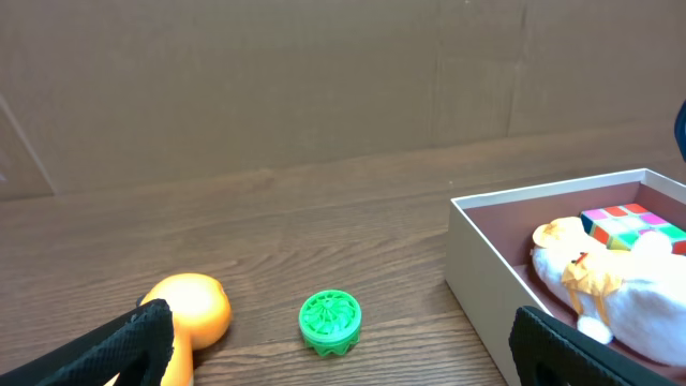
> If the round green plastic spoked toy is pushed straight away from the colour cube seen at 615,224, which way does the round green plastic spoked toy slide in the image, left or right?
left
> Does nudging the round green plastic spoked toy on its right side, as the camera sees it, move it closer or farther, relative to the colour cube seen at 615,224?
farther
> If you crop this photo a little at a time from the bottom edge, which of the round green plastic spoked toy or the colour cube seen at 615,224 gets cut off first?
the round green plastic spoked toy
